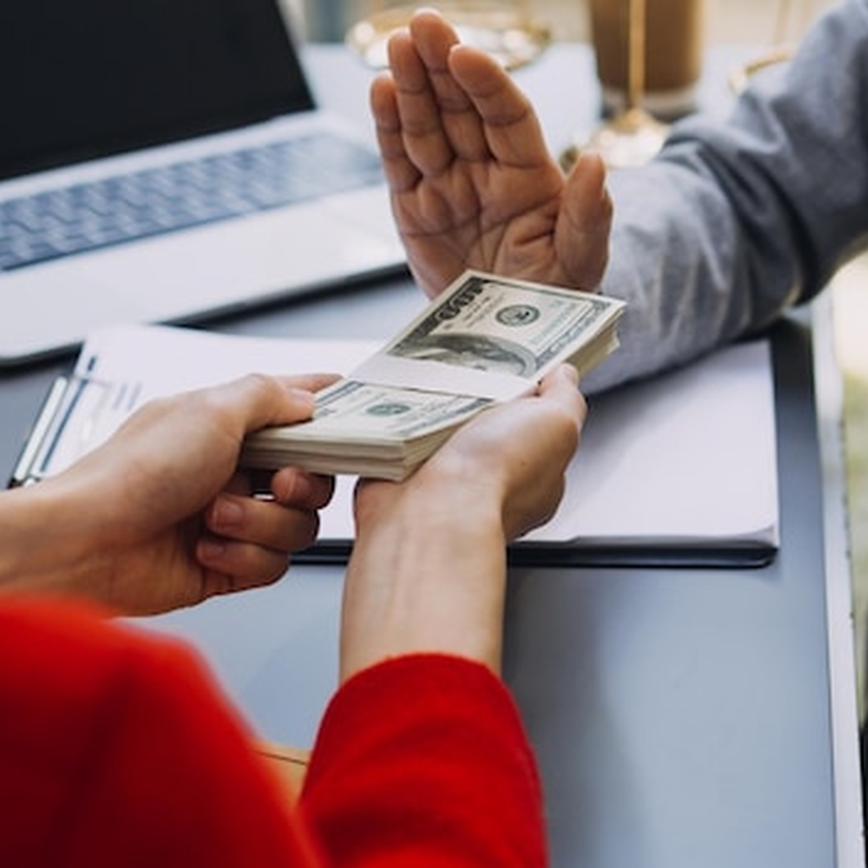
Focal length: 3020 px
**depth of the spot at column 461, row 183**
About 1.23 m.

**Estimate the distance that separates the laptop keyboard at column 119, row 210 and the white paper document at column 618, row 473.**
Somewhere around 0.35 m.

**How much farther into the scene does the laptop keyboard at column 119, row 210 lie than the white paper document at column 618, row 473?**
Depth difference is 0.24 m.

**Out of the spot at column 143, row 3 and the spot at column 202, row 726, which one is the farther away?**
The spot at column 143, row 3, I'd say.

**Does the spot at column 168, row 470 fall at a range of less than 0.5 m from the camera? Yes or no?**
No.

**Next, the distance between the spot at column 168, row 470 and the spot at column 461, row 183.**
About 0.20 m, straight-line.

